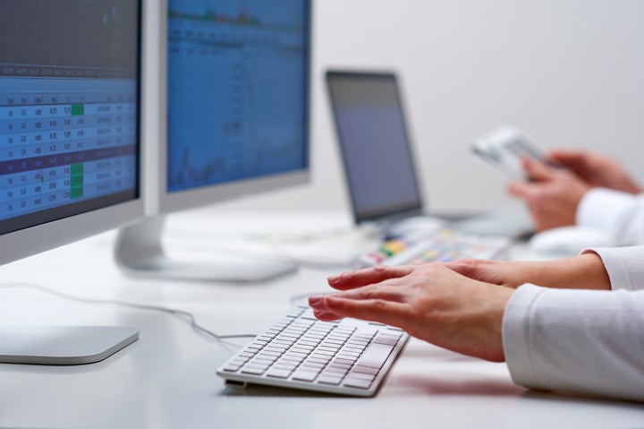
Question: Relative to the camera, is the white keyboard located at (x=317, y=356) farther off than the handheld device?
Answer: nope

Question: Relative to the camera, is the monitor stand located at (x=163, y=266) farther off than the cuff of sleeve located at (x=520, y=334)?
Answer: yep

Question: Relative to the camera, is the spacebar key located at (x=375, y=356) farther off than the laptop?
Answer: nope

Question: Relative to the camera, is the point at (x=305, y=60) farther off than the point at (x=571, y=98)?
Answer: nope

